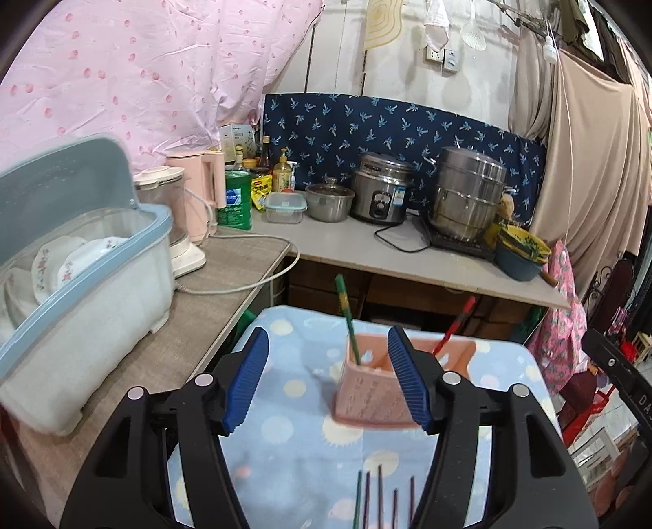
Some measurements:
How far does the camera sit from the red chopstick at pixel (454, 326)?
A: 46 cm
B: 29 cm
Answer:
B
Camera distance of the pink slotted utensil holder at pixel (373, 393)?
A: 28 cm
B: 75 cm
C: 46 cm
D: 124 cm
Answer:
A
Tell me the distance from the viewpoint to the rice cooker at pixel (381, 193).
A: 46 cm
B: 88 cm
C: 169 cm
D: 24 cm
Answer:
B
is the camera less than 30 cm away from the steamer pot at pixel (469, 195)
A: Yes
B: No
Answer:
B
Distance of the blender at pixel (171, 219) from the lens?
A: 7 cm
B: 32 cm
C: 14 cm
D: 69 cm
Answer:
B
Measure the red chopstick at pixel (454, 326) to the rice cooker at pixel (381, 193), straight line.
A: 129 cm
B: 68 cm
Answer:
B
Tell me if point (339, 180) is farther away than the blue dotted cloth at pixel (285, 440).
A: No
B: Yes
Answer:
B
